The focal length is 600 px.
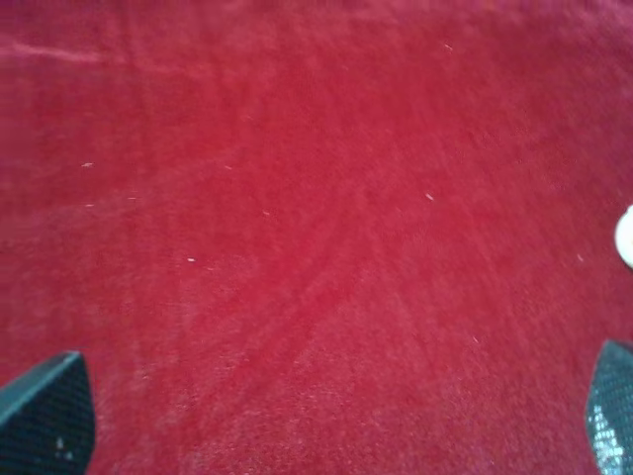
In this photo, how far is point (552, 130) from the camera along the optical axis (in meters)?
0.423

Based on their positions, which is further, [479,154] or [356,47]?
[356,47]

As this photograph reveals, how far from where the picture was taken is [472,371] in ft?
1.181

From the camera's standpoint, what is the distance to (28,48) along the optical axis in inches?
18.06

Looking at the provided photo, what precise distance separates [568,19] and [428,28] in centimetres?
10.7

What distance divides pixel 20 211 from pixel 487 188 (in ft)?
1.020

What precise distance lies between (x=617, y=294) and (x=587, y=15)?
0.743 ft

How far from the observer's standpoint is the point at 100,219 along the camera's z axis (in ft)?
1.306

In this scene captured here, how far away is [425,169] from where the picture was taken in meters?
0.414

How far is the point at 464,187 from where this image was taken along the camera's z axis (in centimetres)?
40.8

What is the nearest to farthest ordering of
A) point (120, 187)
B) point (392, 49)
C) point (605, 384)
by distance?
point (605, 384) → point (120, 187) → point (392, 49)

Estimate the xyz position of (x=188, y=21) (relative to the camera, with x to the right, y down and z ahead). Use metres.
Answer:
(-0.098, -0.165, 0.469)

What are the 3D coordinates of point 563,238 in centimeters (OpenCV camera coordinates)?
(16.0, 0.3, 39.1)

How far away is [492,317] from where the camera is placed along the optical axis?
1.225ft

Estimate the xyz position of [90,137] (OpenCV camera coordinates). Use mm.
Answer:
(-158, -69, 425)

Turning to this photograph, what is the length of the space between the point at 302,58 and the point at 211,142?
0.318 ft

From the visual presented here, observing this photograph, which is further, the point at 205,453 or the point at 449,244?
the point at 449,244

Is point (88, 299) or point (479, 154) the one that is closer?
point (88, 299)

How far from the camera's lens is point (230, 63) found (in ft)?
1.481

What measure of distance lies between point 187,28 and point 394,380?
0.305 meters

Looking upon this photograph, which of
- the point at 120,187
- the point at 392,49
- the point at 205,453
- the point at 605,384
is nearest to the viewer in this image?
the point at 605,384

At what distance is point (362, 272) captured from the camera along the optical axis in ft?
1.269

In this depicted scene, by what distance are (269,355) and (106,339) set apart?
99 mm
